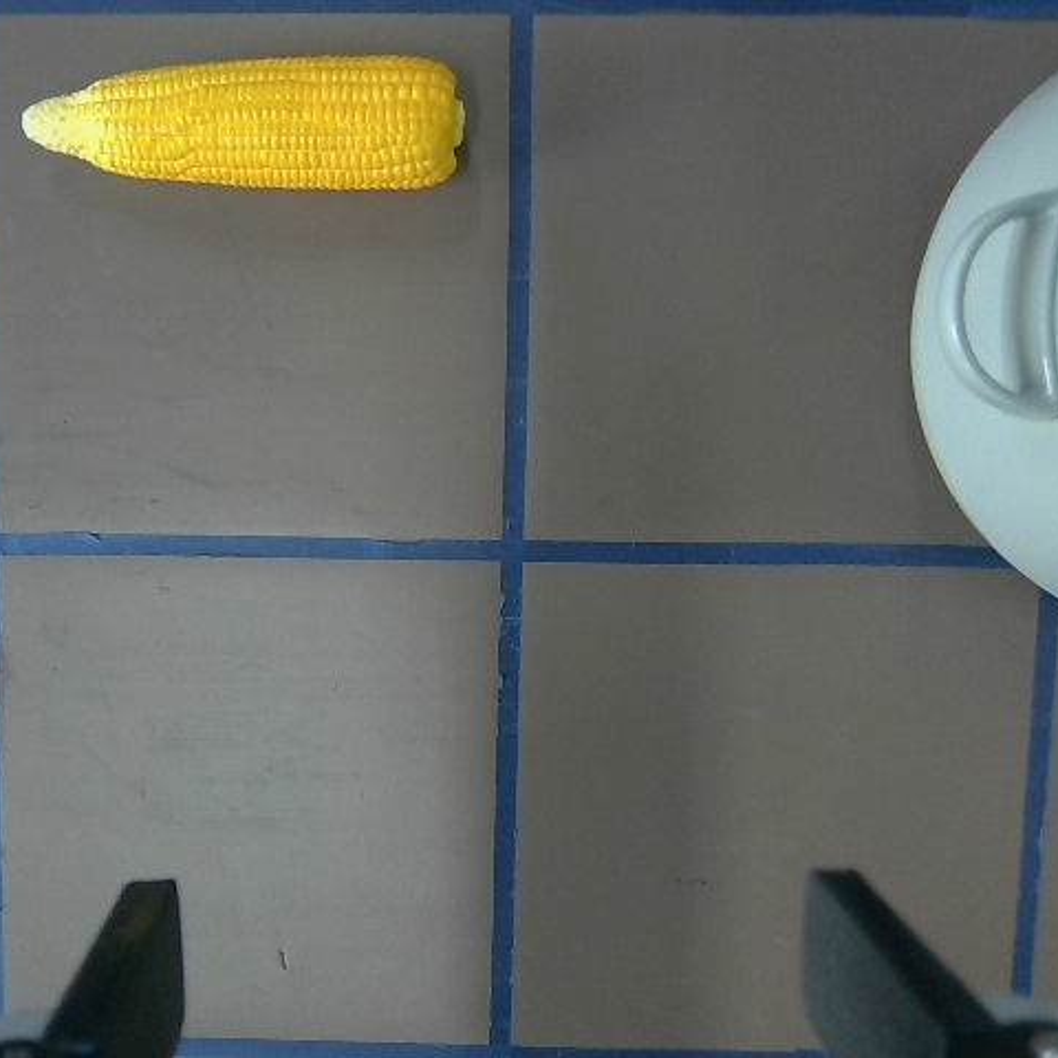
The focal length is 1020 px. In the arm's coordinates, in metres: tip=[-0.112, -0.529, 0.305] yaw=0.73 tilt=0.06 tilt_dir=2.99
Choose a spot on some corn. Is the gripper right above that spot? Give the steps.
Corn: at (338, 122)
Going straight down, the gripper lands at: (456, 617)
Error right in the image ≈ -0.045 m
Error up in the image ≈ 0.204 m
Image right, in the arm's axes = (cos(yaw), sin(yaw)) = (cos(0.73), sin(0.73)) = (0.745, 0.667)
Image up, in the arm's axes = (-sin(yaw), cos(yaw)) = (-0.667, 0.745)
Move = error right × image right + error up × image up = -0.045 × (0.745, 0.667) + 0.204 × (-0.667, 0.745) = (-0.170, 0.122) m
Goal = tip + move = (-0.112, -0.529) + (-0.170, 0.122) = (-0.282, -0.407) m
Length of the move = √((-0.170)² + 0.122²) = 0.209 m
Lined up (within 0.02 m)? 0.209 ≥ 0.02, so no
